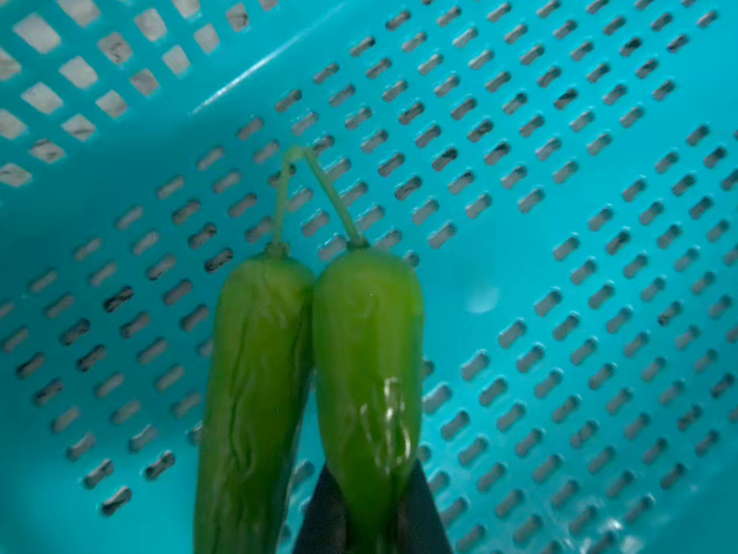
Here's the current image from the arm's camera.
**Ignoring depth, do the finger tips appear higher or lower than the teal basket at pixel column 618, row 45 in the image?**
Lower

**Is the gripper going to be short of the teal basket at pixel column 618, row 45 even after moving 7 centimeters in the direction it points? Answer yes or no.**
Yes

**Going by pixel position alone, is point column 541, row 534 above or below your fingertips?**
Below

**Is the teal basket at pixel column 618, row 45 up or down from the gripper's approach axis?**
Up

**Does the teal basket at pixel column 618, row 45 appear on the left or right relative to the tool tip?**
Right

